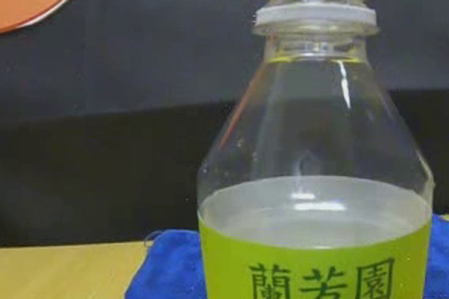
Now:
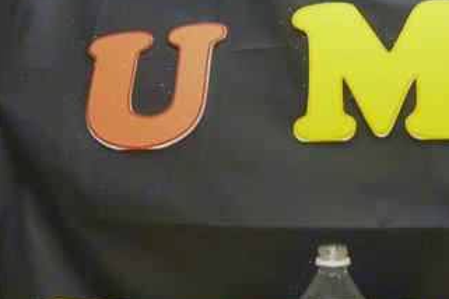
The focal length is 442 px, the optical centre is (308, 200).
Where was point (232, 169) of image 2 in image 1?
[132, 33]
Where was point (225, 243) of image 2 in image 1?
[130, 141]
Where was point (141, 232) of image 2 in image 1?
[20, 142]
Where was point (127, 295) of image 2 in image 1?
[19, 232]
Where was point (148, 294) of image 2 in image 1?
[42, 228]
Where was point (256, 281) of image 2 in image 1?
[180, 193]
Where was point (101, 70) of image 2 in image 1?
out of view
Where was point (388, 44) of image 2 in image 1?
out of view
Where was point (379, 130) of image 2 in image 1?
out of view
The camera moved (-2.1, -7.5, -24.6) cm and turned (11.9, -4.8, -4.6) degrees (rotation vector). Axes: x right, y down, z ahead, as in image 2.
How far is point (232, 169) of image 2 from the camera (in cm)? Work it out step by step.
In image 1: (132, 33)
Lens distortion: too large to triangulate
Depth by eye ≈ 75.0 cm
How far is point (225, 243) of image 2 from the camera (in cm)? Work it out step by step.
In image 1: (130, 141)
Lens distortion: too large to triangulate
Depth by eye ≈ 75.0 cm
